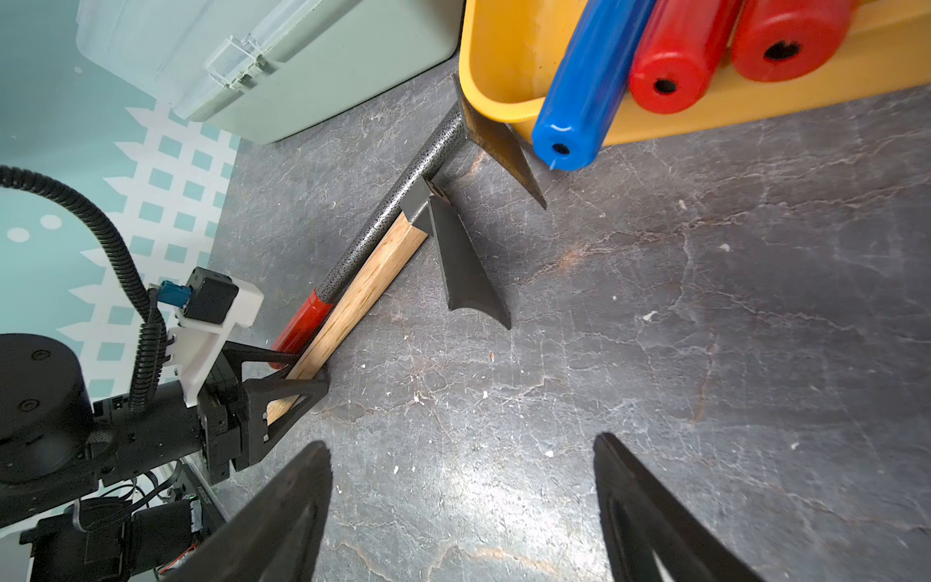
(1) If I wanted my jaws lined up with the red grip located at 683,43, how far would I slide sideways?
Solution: right by 2.7 inches
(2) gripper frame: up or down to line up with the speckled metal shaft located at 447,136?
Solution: up
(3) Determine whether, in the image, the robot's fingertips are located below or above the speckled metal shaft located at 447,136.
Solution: below
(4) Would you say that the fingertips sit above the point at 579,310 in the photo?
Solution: no
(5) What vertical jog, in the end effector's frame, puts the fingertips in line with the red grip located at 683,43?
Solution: up by 4.1 inches
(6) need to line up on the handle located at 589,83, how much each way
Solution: right by 1.8 inches, up by 3.7 inches
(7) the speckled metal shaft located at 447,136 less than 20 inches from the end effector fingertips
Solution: yes
